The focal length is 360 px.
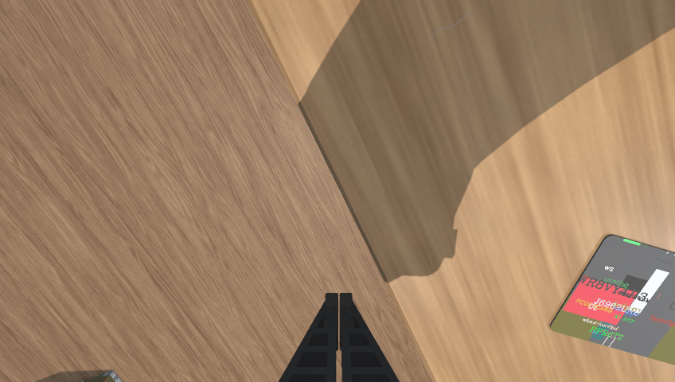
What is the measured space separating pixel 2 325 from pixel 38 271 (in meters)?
0.306

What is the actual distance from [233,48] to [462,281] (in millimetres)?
898

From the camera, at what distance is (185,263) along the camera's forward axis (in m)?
1.135

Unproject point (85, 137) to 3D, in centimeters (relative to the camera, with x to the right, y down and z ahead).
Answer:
(-70.7, -15.1, 101.0)

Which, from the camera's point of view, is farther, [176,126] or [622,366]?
[176,126]

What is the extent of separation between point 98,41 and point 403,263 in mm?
1072

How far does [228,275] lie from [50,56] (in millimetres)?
766

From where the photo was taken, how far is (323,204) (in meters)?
1.039

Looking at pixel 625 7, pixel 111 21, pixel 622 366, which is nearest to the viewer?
pixel 625 7

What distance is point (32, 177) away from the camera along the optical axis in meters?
1.063

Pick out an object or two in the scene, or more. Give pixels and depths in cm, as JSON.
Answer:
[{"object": "card", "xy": [624, 300], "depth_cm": 16.5}]

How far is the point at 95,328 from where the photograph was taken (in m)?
1.250

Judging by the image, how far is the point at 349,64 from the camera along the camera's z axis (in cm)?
13.7

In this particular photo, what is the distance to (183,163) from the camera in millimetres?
1020

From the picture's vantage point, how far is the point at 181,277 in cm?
115.5

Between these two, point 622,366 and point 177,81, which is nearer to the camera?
point 622,366

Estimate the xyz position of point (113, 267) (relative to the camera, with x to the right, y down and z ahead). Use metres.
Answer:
(-0.720, 0.247, 1.158)

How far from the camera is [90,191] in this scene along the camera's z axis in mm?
1068
